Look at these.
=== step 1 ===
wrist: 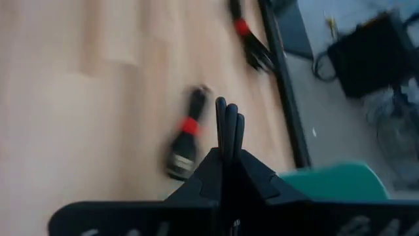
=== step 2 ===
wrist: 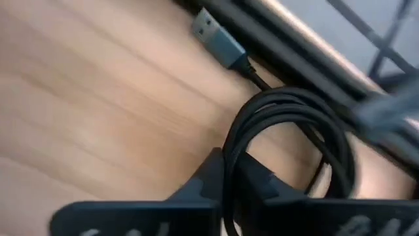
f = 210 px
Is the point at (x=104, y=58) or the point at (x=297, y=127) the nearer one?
The point at (x=104, y=58).

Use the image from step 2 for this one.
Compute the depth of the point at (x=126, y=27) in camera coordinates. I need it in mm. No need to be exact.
105 millimetres.

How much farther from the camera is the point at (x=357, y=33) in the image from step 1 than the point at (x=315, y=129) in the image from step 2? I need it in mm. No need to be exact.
1737 millimetres.

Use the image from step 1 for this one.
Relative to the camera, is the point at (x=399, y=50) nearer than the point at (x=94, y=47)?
No.

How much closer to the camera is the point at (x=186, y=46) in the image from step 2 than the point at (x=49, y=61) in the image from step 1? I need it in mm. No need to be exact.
121 millimetres.

